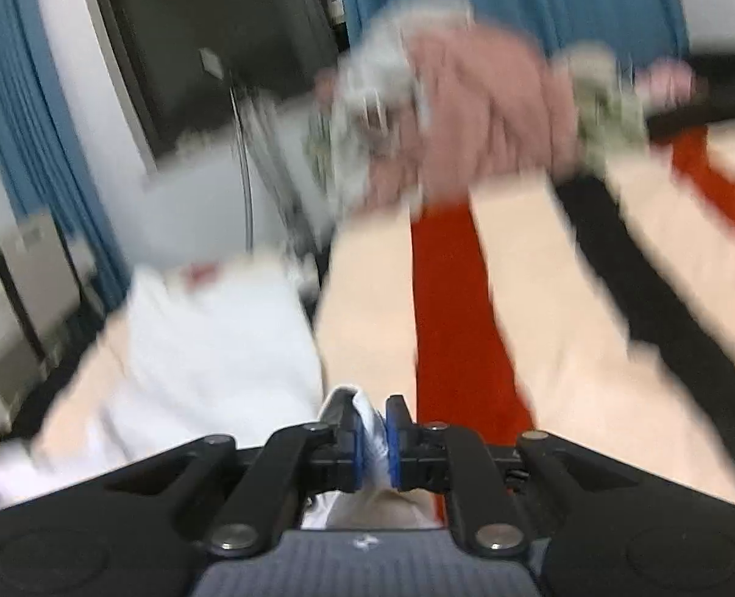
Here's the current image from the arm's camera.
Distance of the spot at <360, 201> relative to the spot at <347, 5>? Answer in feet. I'd say 2.6 ft.
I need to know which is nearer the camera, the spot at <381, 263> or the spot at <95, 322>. The nearer one is the spot at <381, 263>.
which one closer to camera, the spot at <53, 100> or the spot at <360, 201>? Going with the spot at <360, 201>.
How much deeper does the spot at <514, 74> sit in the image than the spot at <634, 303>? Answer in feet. Roughly 2.2 ft farther from the camera.
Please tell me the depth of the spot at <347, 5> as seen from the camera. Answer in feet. The camera is 4.6 ft from the spot at <347, 5>.
